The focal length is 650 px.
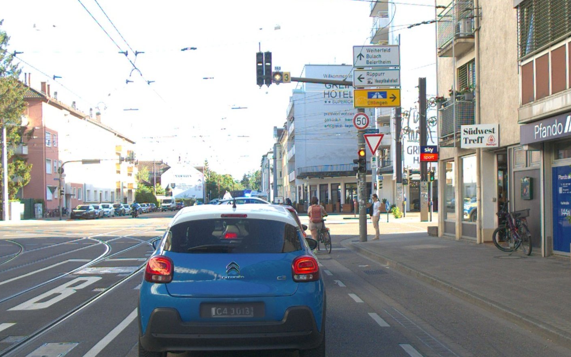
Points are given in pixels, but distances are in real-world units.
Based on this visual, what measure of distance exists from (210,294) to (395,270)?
947 cm

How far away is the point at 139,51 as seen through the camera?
60.3ft

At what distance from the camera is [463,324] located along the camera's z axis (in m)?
8.03

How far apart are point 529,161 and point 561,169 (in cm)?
167

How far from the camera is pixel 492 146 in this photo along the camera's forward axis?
17.6m

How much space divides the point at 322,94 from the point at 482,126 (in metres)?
57.3

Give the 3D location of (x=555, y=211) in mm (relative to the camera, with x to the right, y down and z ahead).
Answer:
(6098, 711, 14517)

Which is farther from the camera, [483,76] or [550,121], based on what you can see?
[483,76]

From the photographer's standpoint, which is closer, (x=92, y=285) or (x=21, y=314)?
(x=21, y=314)

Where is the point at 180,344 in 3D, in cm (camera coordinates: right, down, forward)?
(-87, 130, 536)

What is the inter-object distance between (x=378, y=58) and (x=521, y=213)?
31.7ft

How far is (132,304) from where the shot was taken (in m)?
9.80

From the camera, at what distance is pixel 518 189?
1653 centimetres

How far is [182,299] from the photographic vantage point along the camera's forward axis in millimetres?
5493

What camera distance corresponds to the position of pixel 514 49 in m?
16.6

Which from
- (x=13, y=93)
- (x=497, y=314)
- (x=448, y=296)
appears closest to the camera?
(x=497, y=314)

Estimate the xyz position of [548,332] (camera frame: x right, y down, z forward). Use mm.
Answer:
(2992, 1665, 7292)

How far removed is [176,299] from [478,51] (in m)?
15.7

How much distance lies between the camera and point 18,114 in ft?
194

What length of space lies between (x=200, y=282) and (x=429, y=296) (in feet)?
19.0

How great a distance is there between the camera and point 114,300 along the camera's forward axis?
10172 mm

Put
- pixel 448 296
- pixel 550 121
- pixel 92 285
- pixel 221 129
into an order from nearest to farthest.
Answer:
pixel 448 296, pixel 92 285, pixel 550 121, pixel 221 129

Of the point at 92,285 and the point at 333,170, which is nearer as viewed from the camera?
the point at 92,285
